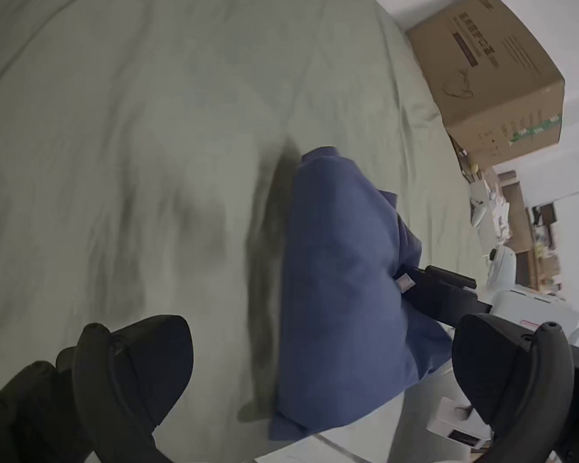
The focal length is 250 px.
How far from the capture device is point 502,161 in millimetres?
858

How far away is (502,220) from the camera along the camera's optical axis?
0.943 metres

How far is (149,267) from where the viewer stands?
0.135m

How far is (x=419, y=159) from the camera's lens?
0.420 metres

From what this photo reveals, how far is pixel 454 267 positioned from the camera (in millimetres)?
443

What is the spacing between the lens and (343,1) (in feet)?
1.351

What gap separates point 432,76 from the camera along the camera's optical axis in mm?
724

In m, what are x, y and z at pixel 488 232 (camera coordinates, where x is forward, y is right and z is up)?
(0.675, 0.690, -0.022)

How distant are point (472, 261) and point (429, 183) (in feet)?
1.105

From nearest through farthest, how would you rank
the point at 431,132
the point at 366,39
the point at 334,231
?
the point at 334,231 < the point at 366,39 < the point at 431,132

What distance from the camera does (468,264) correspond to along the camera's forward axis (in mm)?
533

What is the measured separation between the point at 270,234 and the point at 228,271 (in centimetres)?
4.5

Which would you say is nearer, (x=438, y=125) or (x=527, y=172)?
(x=438, y=125)

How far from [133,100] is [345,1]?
0.612m

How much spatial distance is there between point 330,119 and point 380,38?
1.581 ft

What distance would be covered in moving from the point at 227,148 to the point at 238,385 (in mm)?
174

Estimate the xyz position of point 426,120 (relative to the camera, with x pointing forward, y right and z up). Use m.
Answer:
(0.526, 0.351, 0.285)

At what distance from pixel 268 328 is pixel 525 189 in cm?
309.9

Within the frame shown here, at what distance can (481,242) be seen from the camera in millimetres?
687

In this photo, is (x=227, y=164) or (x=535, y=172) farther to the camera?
(x=535, y=172)

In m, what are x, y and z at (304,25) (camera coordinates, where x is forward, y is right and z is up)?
(0.280, 0.013, 0.304)

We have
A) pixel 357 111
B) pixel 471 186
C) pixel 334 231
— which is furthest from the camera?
pixel 471 186

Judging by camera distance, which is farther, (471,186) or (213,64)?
(471,186)
